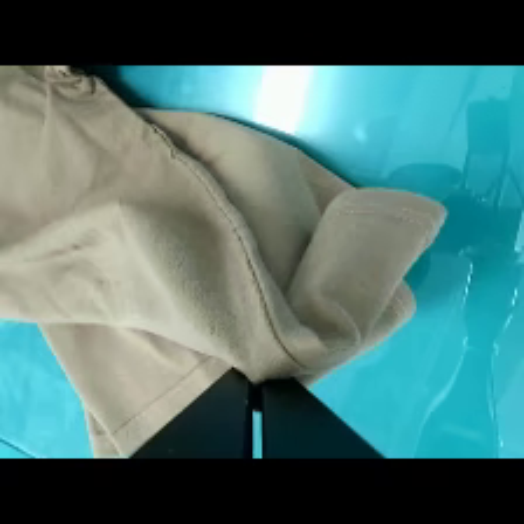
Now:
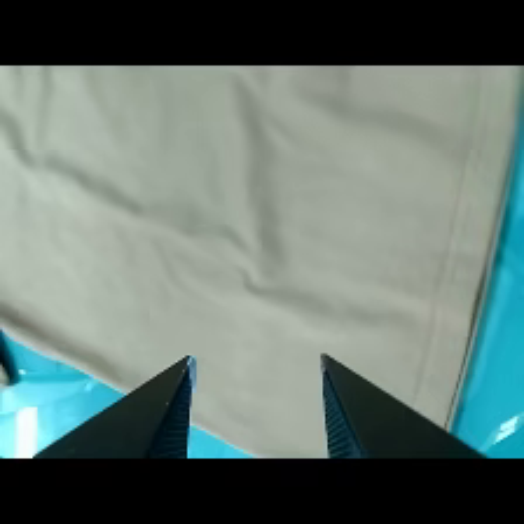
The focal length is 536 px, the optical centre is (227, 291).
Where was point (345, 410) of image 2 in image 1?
on the gripper
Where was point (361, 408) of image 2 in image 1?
on the gripper
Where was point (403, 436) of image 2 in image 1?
on the gripper
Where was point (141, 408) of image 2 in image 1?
on the gripper
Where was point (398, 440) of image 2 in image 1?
on the gripper
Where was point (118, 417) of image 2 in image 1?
on the gripper
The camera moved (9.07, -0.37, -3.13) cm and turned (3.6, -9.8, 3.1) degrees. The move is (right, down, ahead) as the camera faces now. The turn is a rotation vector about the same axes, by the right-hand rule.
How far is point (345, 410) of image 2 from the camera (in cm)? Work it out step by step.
Match in image 1: it moves with the camera, so can't triangulate
Depth by eye ≈ 13.6 cm
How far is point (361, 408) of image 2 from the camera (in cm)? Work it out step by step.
Match in image 1: it moves with the camera, so can't triangulate
Depth by eye ≈ 13.1 cm
